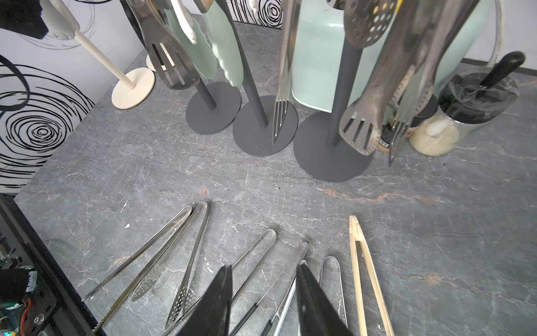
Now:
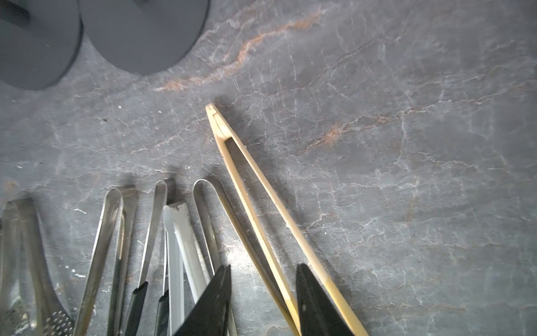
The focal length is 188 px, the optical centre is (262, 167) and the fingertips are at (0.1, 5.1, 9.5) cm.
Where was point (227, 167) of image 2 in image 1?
[350, 258]
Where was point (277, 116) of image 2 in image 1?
[393, 244]
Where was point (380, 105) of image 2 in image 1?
[475, 278]
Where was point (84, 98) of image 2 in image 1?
[273, 171]
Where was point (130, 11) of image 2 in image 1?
[322, 146]
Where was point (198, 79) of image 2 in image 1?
[347, 196]
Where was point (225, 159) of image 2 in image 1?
[352, 253]
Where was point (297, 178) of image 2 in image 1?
[397, 294]
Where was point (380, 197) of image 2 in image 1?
out of view
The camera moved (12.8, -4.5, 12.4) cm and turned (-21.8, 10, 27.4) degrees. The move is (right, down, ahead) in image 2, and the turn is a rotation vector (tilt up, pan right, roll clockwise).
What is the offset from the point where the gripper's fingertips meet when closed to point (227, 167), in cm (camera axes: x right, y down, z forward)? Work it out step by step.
Match in image 1: (350, 258)
Lens distortion: small
With the camera's turn undone = (350, 258) rotated by (21.8, -10, -27.4) degrees = (321, 144)
Disparity in x = 321 - 227 = 94 px
Pixels from centre = 321 - 262 = 59 px
Depth = (focal length * move right - pixels from centre * move ahead) / disparity = (188 * 12.8 - 59 * 12.4) / 94 = (2406.4 - 731.6) / 94 = 1674.8 / 94 = 17.8 cm
Right of the camera = (x - centre x) * depth / focal length = (227 - 262) * 17.8 / 188 = -3.3 cm
Down from the camera = (y - centre y) * depth / focal length = (167 - 167) * 17.8 / 188 = 0.0 cm
From the fingertips = (right, down, depth) - fingertips = (-3.3, 0.0, 17.8) - (0.1, 5.1, 9.5) = (-3.4, -5.1, 8.3) cm
Between the fingers? no
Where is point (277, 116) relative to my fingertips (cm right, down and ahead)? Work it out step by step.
Match in image 1: (393, 244)
Lens distortion: small
With the camera's turn undone = (393, 244) rotated by (21.8, -10, -27.4) degrees = (350, 115)
Disparity in x = 350 - 277 = 73 px
Pixels from centre = 350 - 262 = 88 px
Depth = (focal length * move right - pixels from centre * move ahead) / disparity = (188 * 12.8 - 88 * 12.4) / 73 = (2406.4 - 1091.2) / 73 = 1315.2 / 73 = 18.0 cm
Right of the camera: about 1.4 cm
Down from the camera: about -4.5 cm
From the fingertips = (right, down, depth) - fingertips = (1.4, -4.5, 18.0) - (0.1, 5.1, 9.5) = (1.3, -9.6, 8.5) cm
Between the fingers? no
